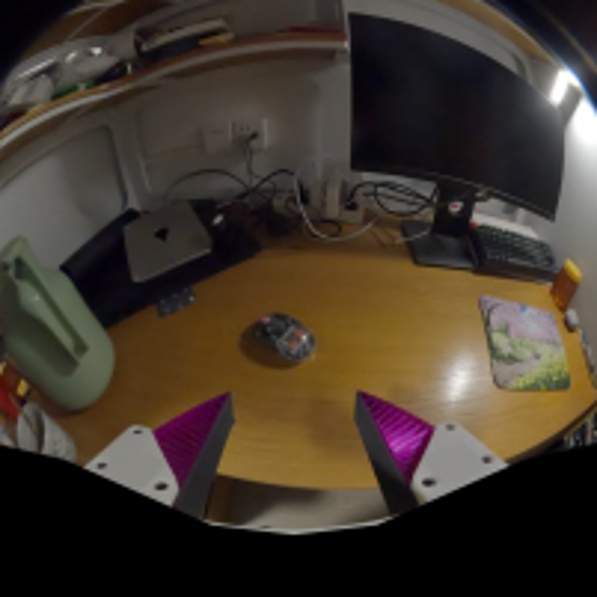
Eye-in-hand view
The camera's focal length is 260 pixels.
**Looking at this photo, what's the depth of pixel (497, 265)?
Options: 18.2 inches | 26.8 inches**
18.2 inches

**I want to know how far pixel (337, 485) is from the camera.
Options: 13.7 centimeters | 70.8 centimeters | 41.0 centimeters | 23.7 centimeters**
23.7 centimeters

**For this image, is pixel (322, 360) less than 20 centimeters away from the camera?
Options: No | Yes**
No

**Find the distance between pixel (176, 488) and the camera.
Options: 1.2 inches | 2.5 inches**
2.5 inches

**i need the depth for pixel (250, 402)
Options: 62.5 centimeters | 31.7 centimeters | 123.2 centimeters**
31.7 centimeters

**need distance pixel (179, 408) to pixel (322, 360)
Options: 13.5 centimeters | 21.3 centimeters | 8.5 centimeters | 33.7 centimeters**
21.3 centimeters

